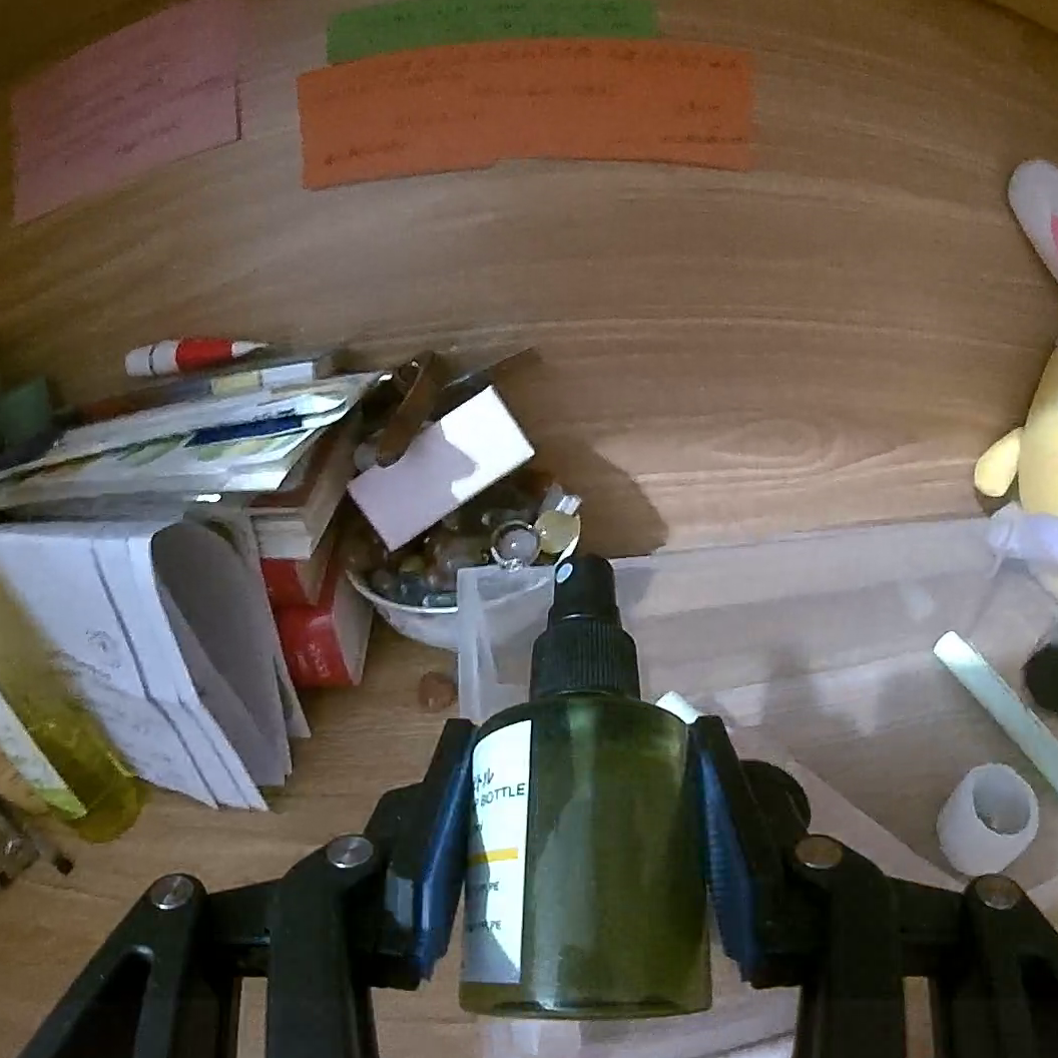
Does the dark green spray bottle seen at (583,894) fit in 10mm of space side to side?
no

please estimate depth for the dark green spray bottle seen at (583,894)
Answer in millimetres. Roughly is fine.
80mm

